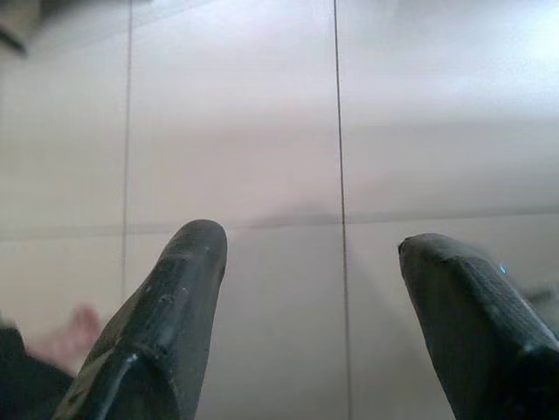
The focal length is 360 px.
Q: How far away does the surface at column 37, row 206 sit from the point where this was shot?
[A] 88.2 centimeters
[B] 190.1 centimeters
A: A
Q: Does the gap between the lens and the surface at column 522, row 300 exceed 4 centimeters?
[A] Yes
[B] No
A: A
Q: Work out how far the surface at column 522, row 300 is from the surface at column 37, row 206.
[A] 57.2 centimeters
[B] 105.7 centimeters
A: B
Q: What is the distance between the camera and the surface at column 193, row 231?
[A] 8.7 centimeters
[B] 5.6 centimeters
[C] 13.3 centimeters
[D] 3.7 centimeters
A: A
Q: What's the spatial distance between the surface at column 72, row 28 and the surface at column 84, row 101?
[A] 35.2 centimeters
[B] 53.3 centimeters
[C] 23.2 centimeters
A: C
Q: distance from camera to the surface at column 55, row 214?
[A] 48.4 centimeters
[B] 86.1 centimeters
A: B
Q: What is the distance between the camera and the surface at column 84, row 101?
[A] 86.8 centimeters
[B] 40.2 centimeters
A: A
